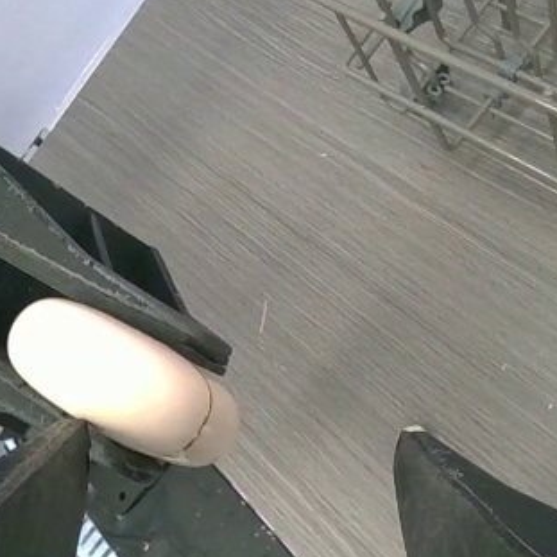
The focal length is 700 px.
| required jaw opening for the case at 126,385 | 2.3 centimetres |
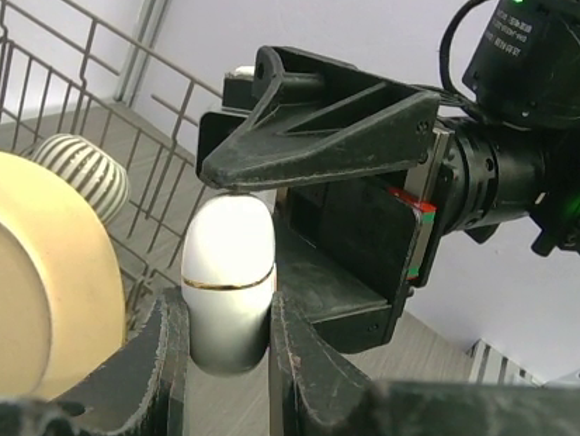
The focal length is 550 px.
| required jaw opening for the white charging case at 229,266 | 2.3 centimetres |
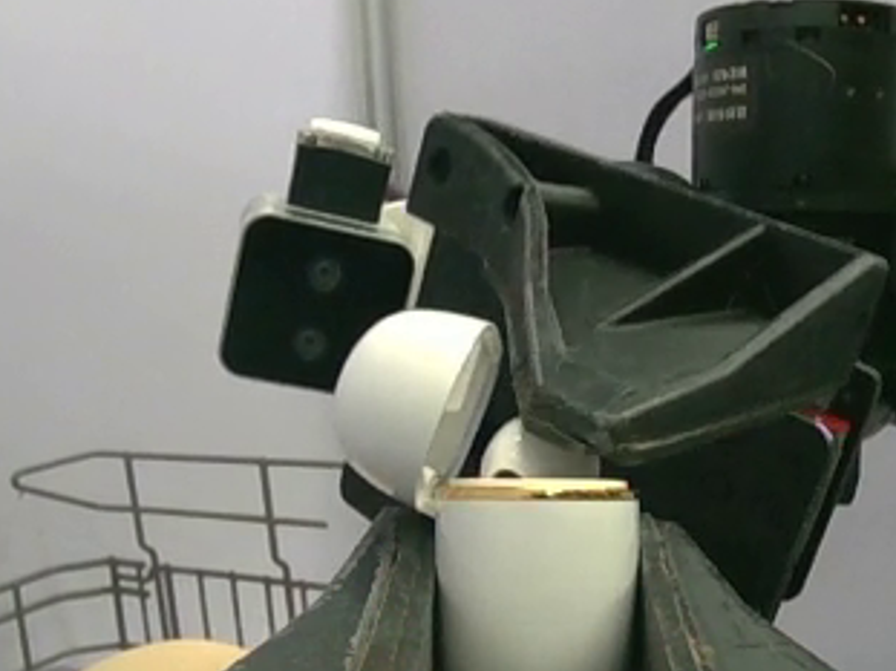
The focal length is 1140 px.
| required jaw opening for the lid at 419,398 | 1.7 centimetres |
